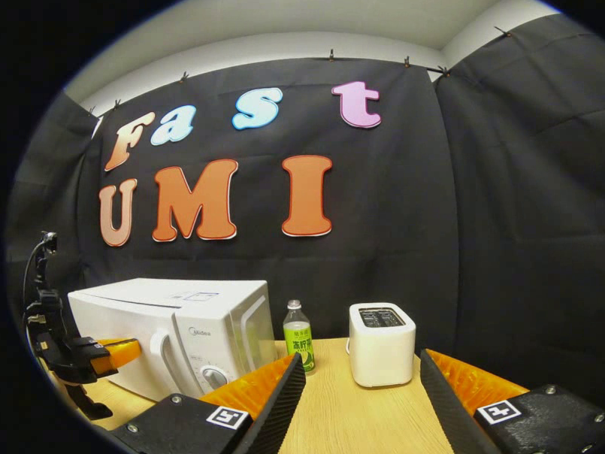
Question: Depth of point 509,327 from the viewer?
Answer: Approximately 46.7 centimetres.

Question: How far is point 529,112 located from point 275,264?
Answer: Approximately 103.0 centimetres.

Question: In terms of distance from the camera, does point 264,354 exceed point 491,103?
Answer: no

Question: Distance of point 529,112 from the lens?
Answer: Roughly 42.9 centimetres.

